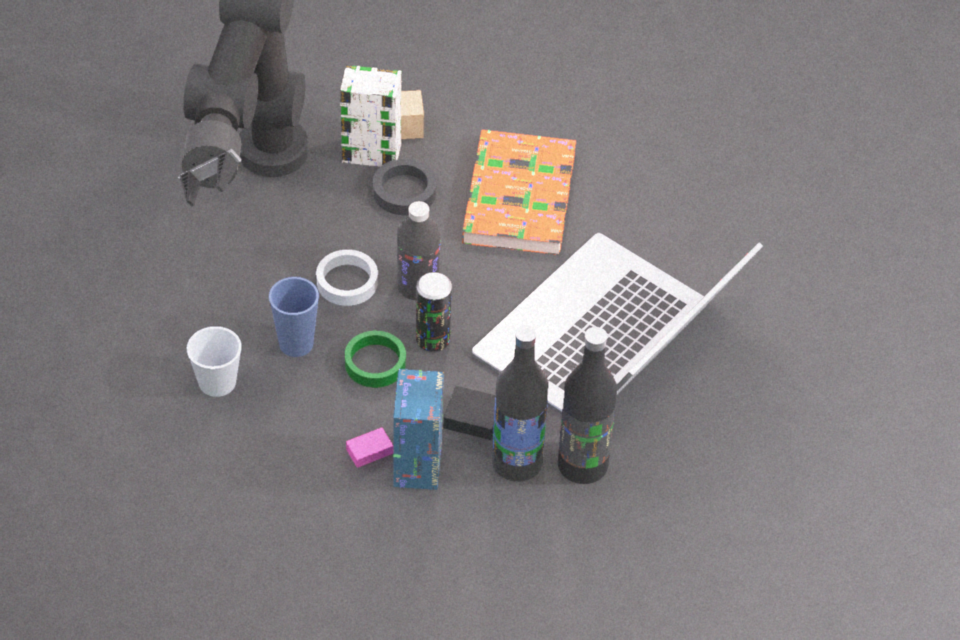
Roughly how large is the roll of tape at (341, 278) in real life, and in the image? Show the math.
Real size: about 9.3 cm
Edges: (317, 278), (376, 278)
Size in pixels = 376 - 317 = 59 px
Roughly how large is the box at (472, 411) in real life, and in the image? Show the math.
Real size: about 7.1 cm
Edges: (448, 406), (493, 417)
Size in pixels = sqrt((493 - 448)^2 + (417 - 406)^2) = 46 px
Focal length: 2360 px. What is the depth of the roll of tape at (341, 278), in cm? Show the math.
Distance = focal length * real size / size in pixels = 2360 * 9.3 / 59 = 372.0 cm
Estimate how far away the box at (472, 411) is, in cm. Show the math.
Distance = focal length * real size / size in pixels = 2360 * 7.1 / 46 = 364.3 cm
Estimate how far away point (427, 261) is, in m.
3.649
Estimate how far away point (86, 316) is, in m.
3.677
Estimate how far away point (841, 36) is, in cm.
413.2
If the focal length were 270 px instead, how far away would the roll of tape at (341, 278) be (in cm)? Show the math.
Distance = focal length * real size / size in pixels = 270 * 9.3 / 59 = 42.6 cm
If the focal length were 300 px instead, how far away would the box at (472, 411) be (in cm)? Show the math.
Distance = focal length * real size / size in pixels = 300 * 7.1 / 46 = 46.3 cm
